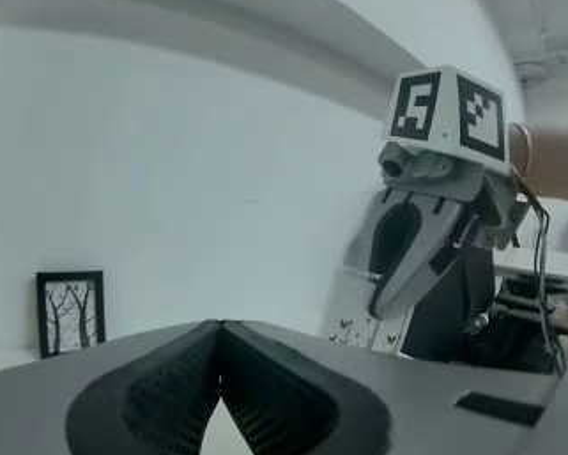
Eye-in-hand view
From the lens, the card near (356,335) is about 20.9 cm away.
From the viewpoint of this photo, the spot at pixel (384,7) is 57.8 cm away.
The z-distance from the camera to the spot at pixel (312,342) is 9.5 cm.
Looking through the camera, the spot at pixel (324,96) is about 68.9 cm away.
